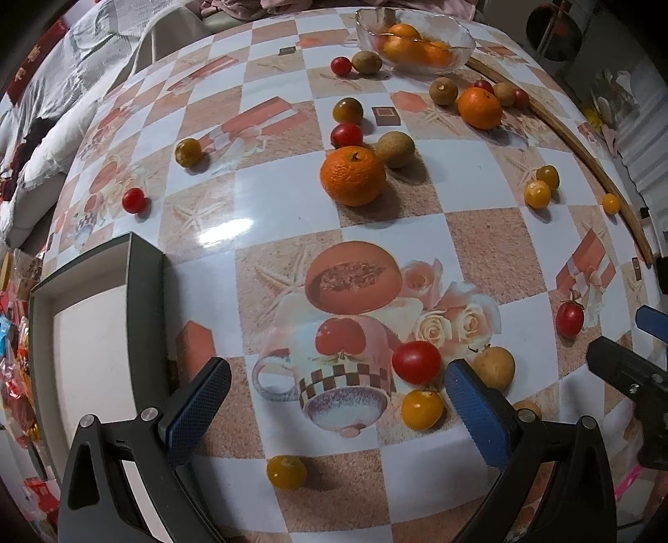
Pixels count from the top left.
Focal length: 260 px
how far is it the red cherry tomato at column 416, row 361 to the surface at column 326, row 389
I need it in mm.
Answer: 49
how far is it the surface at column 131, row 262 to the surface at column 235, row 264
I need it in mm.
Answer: 66
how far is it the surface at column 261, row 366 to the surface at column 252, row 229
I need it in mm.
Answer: 82
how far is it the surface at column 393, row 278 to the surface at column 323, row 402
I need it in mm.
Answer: 78
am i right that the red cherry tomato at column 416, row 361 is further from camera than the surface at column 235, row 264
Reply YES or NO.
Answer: NO.
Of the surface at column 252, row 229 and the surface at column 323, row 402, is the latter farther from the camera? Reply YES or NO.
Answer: NO.
